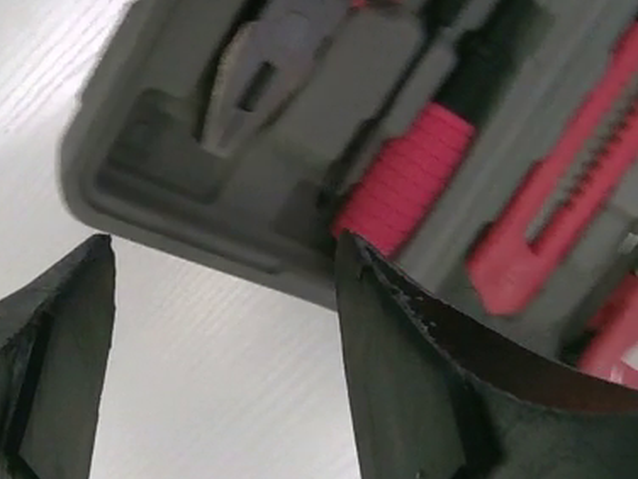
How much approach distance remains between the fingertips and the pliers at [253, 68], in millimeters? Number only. 41
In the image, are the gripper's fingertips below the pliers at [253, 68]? yes
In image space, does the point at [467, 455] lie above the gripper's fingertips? no
